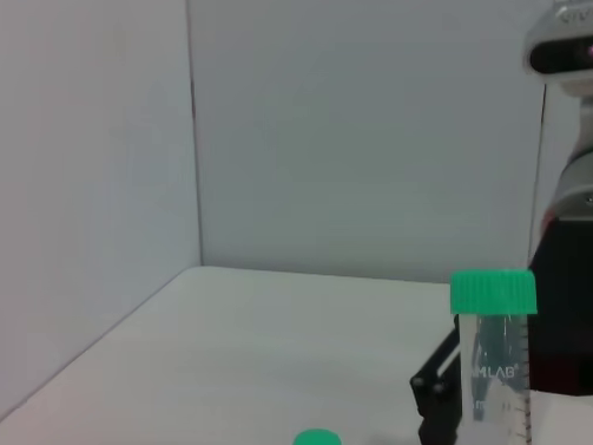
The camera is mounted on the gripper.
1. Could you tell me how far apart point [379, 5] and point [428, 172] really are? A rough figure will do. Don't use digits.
nineteen centimetres
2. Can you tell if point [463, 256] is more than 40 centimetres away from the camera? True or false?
true
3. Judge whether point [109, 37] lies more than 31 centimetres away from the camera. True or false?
true
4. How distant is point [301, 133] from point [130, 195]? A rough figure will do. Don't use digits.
twenty-one centimetres
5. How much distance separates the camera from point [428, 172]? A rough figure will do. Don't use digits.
eighty centimetres
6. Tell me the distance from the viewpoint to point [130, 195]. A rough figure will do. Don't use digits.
seventy-one centimetres
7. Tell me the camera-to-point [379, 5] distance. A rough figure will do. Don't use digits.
seventy-five centimetres
